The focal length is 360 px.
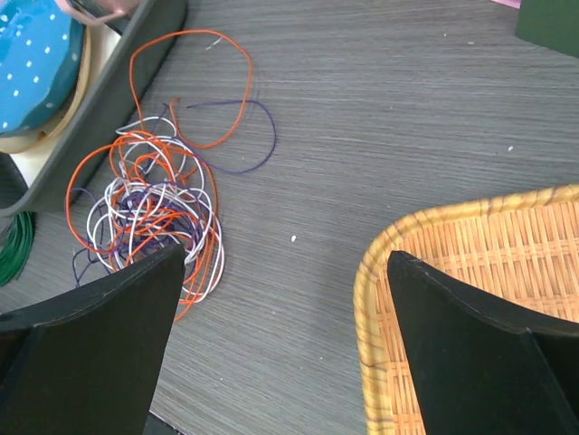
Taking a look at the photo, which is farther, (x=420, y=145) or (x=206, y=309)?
(x=206, y=309)

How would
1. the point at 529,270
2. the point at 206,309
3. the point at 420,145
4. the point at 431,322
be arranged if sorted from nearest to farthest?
the point at 431,322 < the point at 529,270 < the point at 420,145 < the point at 206,309

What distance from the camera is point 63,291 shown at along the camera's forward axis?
40.4 cm

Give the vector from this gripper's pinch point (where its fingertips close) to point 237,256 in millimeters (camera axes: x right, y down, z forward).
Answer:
(-45, 18, 168)

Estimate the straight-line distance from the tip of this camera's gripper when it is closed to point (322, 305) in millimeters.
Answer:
139

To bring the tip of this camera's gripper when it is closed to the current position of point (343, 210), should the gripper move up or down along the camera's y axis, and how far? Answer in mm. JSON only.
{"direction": "up", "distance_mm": 23}

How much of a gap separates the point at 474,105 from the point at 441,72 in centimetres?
3.8

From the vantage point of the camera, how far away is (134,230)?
0.32 m

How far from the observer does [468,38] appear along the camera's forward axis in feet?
0.89

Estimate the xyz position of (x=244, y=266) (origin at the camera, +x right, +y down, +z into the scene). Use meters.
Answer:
(-0.041, 0.044, 0.312)

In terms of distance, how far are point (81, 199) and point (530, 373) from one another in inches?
18.41

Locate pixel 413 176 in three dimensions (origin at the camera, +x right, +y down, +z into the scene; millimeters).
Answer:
(93, -31, 267)

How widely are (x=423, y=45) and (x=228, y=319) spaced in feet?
0.92

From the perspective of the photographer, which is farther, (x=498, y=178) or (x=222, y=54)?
(x=222, y=54)

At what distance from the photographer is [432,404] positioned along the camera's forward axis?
0.10 m

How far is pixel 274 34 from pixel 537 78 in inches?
9.14

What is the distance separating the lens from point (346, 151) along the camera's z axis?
0.29 m

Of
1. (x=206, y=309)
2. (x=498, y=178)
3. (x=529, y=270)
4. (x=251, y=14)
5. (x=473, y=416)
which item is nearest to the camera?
(x=473, y=416)

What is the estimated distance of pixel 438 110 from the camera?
0.882ft

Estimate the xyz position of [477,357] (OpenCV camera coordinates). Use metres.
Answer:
(0.042, 0.032, 0.080)

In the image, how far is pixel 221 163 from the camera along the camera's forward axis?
346 mm

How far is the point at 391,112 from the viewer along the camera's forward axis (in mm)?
284

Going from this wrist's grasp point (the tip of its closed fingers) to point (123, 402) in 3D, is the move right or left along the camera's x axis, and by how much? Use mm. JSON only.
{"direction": "left", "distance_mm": 44}

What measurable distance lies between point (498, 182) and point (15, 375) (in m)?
0.27

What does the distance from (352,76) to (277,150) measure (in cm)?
9.1

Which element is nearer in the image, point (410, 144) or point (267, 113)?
point (410, 144)

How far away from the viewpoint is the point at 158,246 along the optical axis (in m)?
0.34
